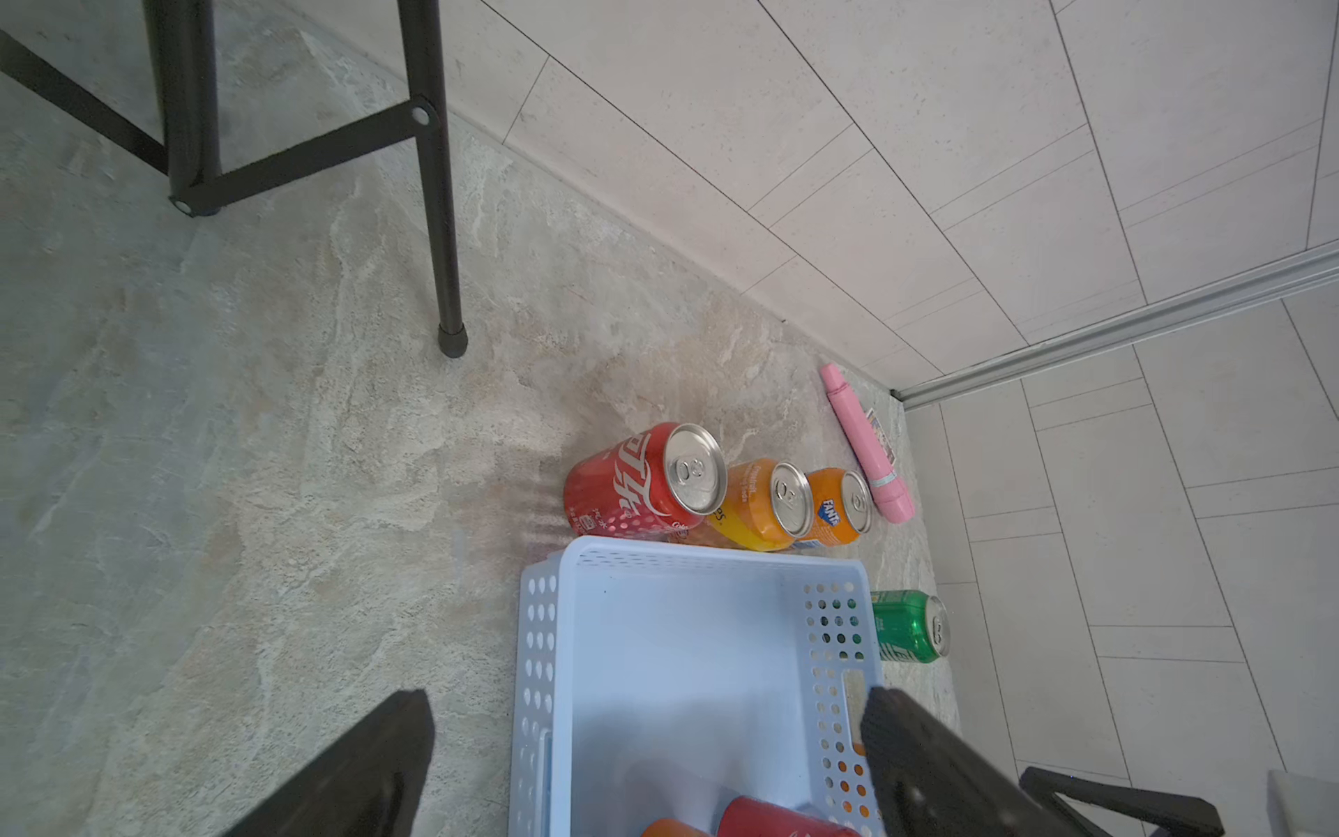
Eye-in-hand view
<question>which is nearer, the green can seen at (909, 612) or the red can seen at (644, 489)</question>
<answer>red can</answer>
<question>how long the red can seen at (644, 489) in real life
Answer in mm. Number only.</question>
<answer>115</answer>
